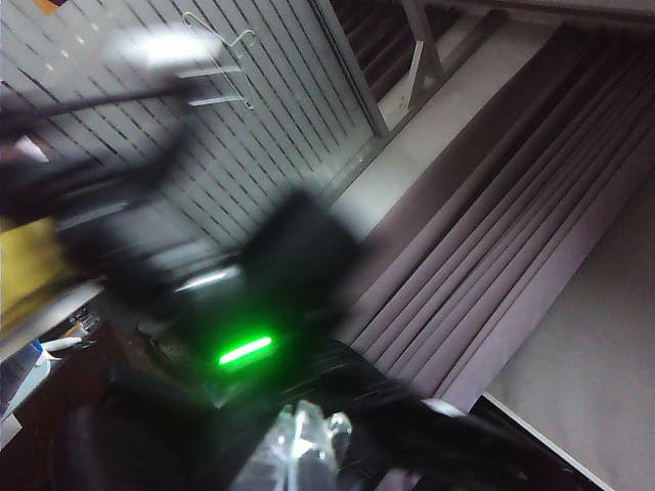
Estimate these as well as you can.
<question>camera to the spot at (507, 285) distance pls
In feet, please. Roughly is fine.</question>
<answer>4 feet.</answer>
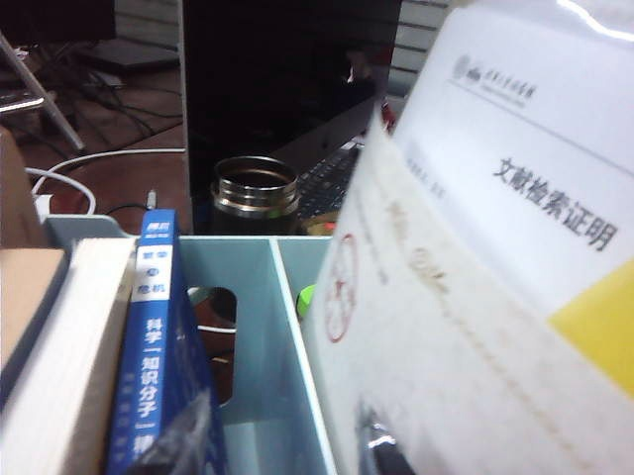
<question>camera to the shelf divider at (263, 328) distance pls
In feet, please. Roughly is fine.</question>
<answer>1 foot.</answer>
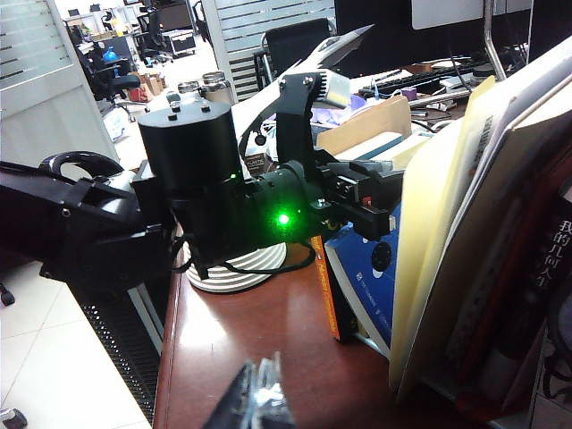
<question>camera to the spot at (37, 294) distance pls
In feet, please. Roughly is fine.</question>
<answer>7 feet.</answer>
